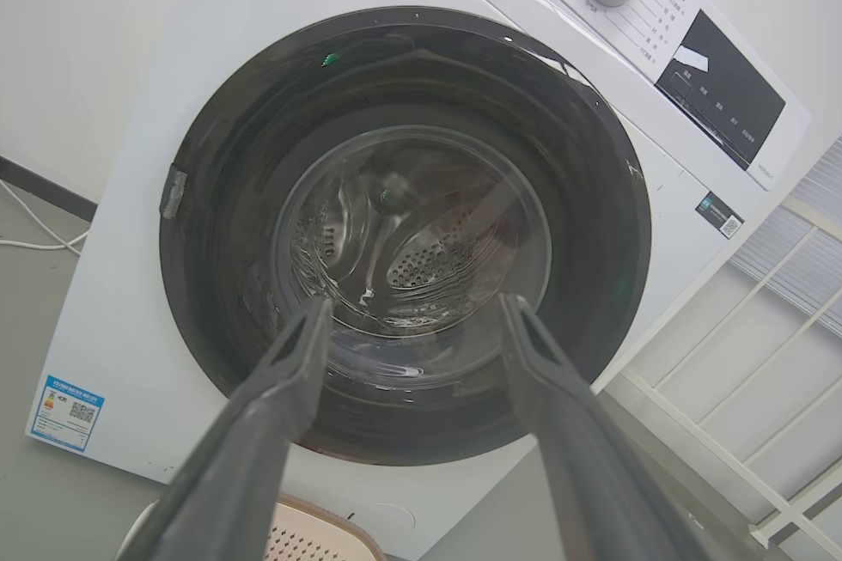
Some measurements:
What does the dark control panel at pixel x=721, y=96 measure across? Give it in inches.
3.4 inches
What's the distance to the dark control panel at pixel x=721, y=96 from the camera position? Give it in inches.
16.7 inches
